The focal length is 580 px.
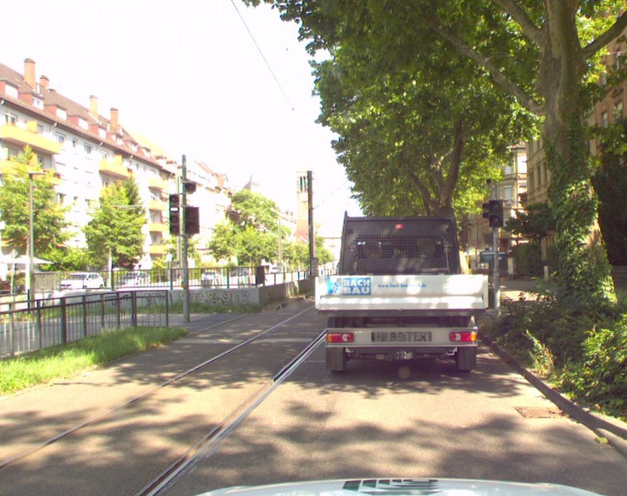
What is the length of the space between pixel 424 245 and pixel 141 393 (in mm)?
4722

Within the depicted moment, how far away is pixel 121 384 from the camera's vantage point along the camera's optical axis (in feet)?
25.6

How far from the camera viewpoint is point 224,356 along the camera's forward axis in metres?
9.95

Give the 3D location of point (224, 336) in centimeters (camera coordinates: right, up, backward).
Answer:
(-185, -192, -1307)

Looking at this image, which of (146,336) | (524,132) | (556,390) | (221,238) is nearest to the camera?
(556,390)

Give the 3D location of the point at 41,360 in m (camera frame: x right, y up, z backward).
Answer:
(-3.97, -1.67, -9.19)

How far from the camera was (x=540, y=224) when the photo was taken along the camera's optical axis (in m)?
37.6

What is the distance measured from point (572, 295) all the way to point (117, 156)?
66.8m

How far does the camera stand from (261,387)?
288 inches

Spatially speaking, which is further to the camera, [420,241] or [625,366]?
[420,241]

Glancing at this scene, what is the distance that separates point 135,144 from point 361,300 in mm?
74540

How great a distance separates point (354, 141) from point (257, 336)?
14900 millimetres

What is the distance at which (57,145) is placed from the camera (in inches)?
2226

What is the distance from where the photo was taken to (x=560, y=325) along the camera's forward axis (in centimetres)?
805

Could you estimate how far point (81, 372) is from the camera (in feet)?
28.9

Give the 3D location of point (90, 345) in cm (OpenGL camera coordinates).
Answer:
(-370, -164, -1037)

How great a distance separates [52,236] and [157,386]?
33816mm

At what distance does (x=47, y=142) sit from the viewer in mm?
55007

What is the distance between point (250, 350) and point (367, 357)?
3.22 meters

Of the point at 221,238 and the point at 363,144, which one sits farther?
the point at 221,238

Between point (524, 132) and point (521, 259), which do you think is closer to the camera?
point (524, 132)

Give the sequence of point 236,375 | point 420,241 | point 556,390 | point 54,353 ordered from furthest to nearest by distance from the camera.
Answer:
point 54,353 → point 420,241 → point 236,375 → point 556,390

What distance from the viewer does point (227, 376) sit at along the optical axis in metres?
8.11
